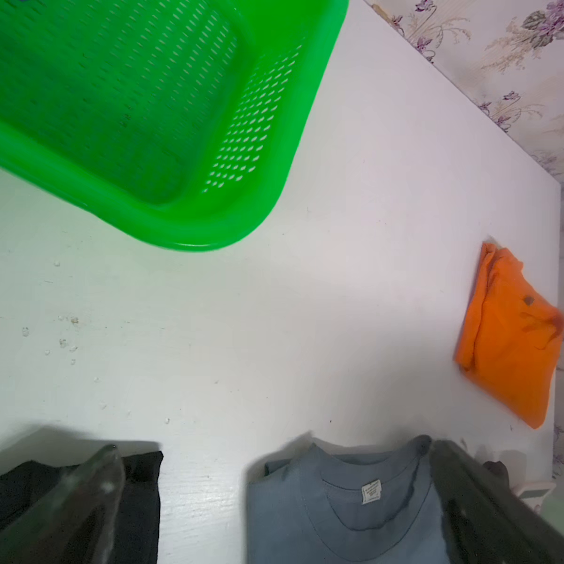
- the green basket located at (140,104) horizontal offset from tool tip: Left by 10.7 cm
- finger-to-grey t-shirt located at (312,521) gap: 25.6 cm
- the green basket depth along approach from the fingertips: 20.9 cm
- EE vertical move in image to aim at the green basket: Up
